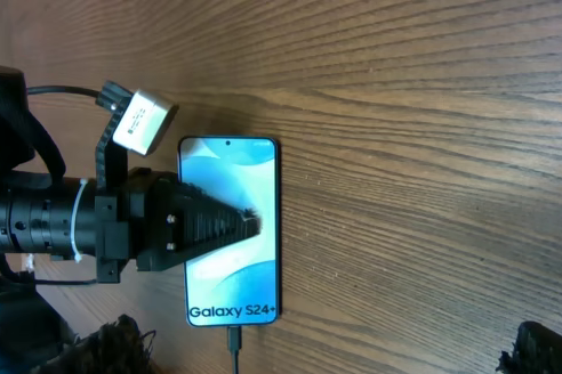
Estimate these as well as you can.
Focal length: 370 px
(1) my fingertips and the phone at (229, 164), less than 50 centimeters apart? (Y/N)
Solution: Y
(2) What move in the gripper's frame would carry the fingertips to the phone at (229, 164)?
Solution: 8.5 centimeters left, 2.1 centimeters down, 20.4 centimeters forward
